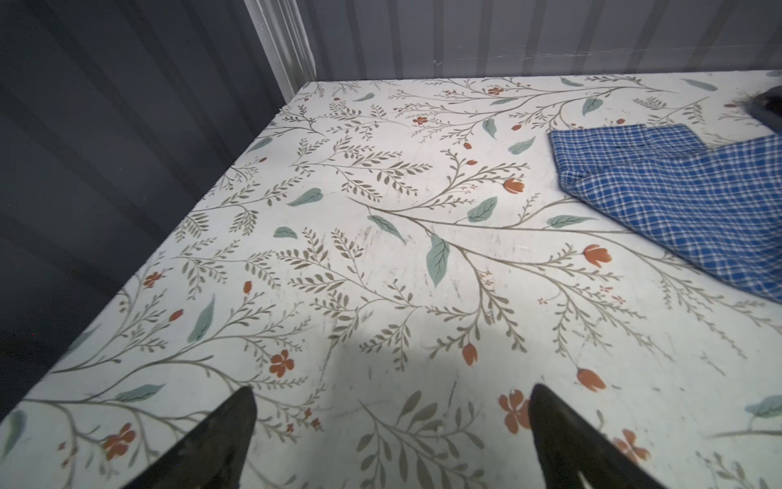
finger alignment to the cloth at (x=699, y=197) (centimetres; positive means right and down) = 19.9, -3.4
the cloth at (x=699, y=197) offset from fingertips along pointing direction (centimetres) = 10.5
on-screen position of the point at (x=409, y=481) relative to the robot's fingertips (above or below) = below
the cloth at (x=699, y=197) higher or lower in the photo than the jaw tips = higher
